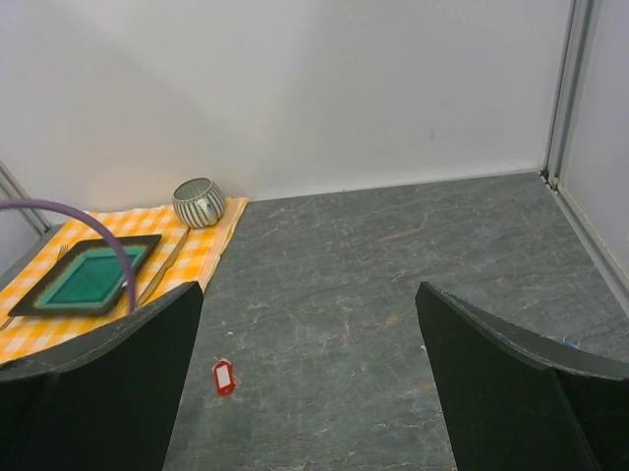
The side offset from the fingertips to the red-tagged key at (223, 375) works out to 11 centimetres left.
Moving straight along its axis, the tool tip reaches the level of the red-tagged key at (223, 375) after 10 centimetres.
